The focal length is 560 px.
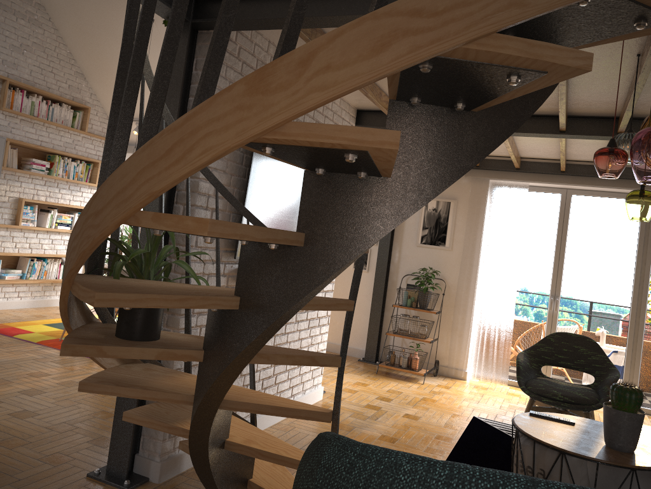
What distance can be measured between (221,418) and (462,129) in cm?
154

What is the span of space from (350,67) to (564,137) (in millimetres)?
3625

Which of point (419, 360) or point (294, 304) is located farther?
point (419, 360)

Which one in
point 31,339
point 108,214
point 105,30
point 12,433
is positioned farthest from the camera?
point 105,30

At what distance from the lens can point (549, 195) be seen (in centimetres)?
631

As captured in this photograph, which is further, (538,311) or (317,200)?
(538,311)

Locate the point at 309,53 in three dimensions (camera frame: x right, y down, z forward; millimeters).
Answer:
(-33, -349, 1181)

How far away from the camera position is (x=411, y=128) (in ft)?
5.33

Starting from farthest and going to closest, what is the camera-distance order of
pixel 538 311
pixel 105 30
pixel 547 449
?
pixel 105 30 > pixel 538 311 > pixel 547 449

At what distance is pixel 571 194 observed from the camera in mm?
6206

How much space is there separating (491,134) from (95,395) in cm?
359

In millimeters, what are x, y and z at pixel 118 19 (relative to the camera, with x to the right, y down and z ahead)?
(-2461, -2389, 6700)

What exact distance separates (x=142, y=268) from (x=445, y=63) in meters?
1.38

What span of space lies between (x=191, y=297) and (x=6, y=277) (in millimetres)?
6359

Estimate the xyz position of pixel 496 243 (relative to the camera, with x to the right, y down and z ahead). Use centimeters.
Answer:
(188, 25, 622)

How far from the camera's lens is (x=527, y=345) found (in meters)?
6.26

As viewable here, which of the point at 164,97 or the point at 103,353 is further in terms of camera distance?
the point at 103,353

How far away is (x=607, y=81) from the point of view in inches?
134

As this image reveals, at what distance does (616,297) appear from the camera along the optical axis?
596 cm

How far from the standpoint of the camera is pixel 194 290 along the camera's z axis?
1.83 m

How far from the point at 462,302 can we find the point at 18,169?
549 cm

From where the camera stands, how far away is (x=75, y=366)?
4.79 m

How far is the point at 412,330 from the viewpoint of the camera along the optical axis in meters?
6.08
